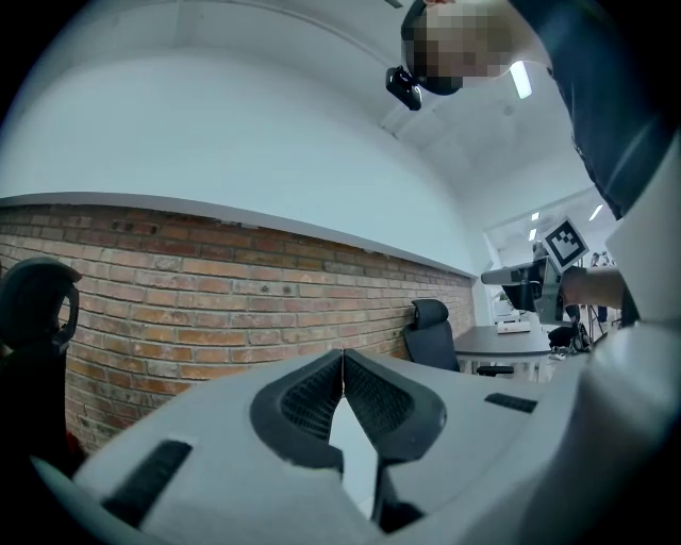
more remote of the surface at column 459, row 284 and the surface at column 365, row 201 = surface at column 459, row 284
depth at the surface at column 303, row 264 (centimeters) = 67.6
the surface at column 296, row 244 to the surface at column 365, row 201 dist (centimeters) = 41.9
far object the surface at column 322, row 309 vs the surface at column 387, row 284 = surface at column 387, row 284
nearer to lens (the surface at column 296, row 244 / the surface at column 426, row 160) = surface at column 296, row 244
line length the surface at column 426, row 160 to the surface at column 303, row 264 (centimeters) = 234.8
